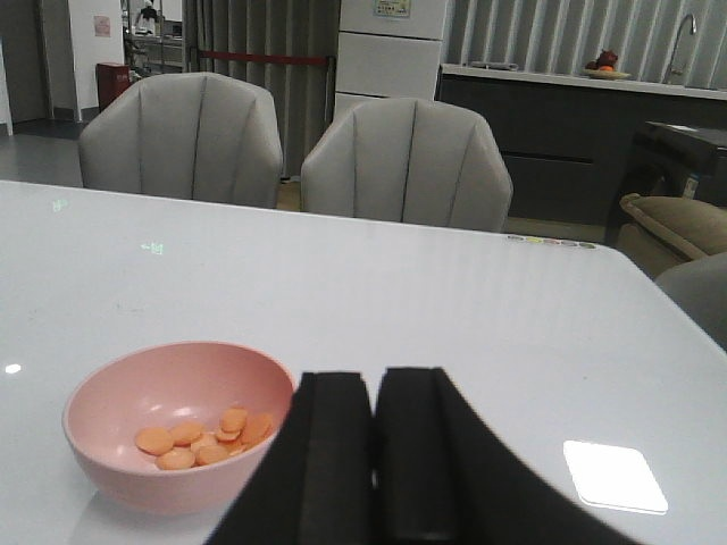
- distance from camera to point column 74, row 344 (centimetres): 49.5
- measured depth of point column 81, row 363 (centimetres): 47.0
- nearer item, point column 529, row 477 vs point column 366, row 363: point column 529, row 477
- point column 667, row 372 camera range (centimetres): 54.1
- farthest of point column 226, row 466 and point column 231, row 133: point column 231, row 133
